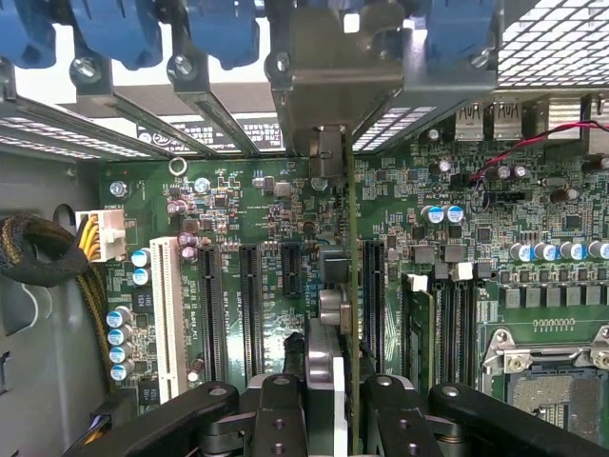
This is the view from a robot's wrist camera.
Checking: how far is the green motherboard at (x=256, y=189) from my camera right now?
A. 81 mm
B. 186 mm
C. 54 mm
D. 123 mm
B.
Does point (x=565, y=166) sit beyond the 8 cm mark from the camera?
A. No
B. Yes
B.
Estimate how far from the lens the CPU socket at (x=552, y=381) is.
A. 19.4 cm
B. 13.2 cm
A.
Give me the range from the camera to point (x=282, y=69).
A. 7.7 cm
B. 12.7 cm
A.
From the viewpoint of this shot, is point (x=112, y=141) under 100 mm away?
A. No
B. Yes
A.
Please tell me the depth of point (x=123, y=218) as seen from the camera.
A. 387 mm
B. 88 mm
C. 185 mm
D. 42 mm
C.
